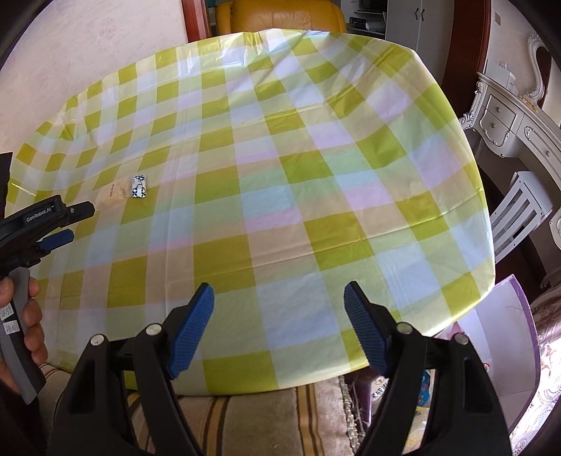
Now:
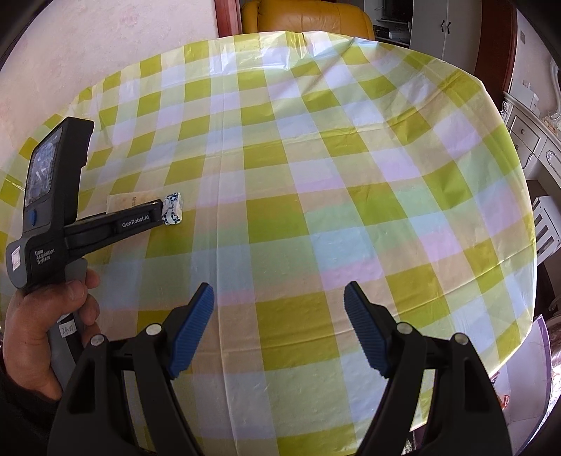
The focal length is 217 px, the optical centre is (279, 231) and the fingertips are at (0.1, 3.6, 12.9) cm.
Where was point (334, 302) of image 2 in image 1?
[254, 241]
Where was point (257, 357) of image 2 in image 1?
[191, 286]
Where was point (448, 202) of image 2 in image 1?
[380, 161]
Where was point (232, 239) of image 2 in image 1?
[182, 203]
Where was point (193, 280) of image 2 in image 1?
[152, 235]
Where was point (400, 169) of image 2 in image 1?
[334, 139]
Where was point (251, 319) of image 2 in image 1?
[189, 257]
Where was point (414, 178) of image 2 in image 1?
[347, 144]
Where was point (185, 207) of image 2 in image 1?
[150, 185]
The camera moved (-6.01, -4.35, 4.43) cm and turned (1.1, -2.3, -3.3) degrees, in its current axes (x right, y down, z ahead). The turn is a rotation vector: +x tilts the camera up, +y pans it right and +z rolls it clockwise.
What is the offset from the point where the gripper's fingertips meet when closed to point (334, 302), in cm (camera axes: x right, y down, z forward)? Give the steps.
Match in image 1: (254, 241)
Lens distortion: small
Corrected for the turn = (254, 241) rotated by (-1.1, 2.3, 3.3) degrees = (262, 244)
Parallax in x = 262 − 334 = -72 px
Pixels from centre = 262 − 279 = -17 px
Depth = (focal length × move right − pixels from centre × move ahead) ÷ parallax = (217 × (-6.01) − (-17) × 4.43) ÷ (-72) = (-1304.17 − (-75.31)) ÷ (-72) = -1228.86 ÷ (-72) = 17.1 cm
Right of the camera ≈ 4.6 cm
Down from the camera ≈ 6.0 cm
Offset = (right, down, depth) − fingertips = (4.6, 6.0, 17.1) − (0.1, 3.6, 12.9) = (4.5, 2.4, 4.2) cm
Would the fingertips close on that exact spot? no
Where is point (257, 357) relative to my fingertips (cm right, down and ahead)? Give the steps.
Match in image 1: (191, 286)
Lens distortion: too large to triangulate
Depth ≈ 14.0 cm
Right of the camera ≈ -1.7 cm
Down from the camera ≈ 9.4 cm
Offset = (right, down, depth) − fingertips = (-1.7, 9.4, 14.0) − (0.1, 3.6, 12.9) = (-1.8, 5.8, 1.1) cm
Would the fingertips close on that exact spot? no
